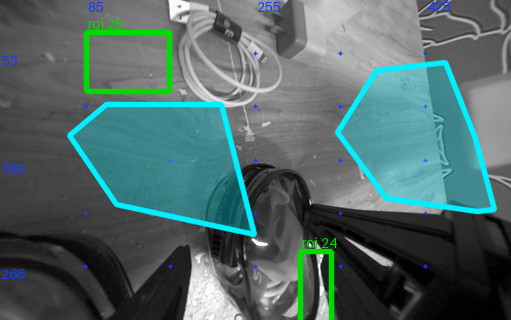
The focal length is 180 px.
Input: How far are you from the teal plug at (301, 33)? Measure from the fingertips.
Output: 0.17 m
